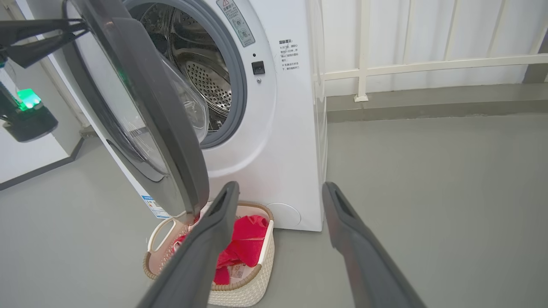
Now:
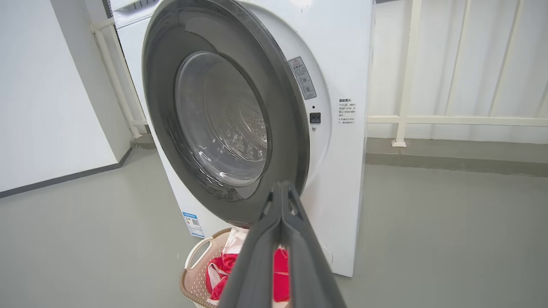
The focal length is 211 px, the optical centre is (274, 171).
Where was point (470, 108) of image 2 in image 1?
[426, 53]
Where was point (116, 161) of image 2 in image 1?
[67, 154]
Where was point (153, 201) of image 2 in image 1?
[114, 191]
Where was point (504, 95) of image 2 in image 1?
[458, 37]
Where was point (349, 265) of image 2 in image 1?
[317, 221]
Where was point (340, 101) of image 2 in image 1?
[280, 43]
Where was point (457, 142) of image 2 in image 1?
[416, 90]
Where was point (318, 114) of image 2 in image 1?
[261, 62]
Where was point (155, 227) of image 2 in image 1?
[118, 217]
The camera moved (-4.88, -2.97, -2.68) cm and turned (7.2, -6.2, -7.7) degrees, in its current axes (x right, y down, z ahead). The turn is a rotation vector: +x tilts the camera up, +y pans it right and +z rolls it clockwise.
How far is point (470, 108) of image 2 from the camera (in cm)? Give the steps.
Same point in image 1: (426, 53)
Lens distortion: too large to triangulate
Depth by eye ≈ 106.2 cm
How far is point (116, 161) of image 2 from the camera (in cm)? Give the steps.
Same point in image 1: (67, 154)
Lens distortion: too large to triangulate
Depth by eye ≈ 160.8 cm
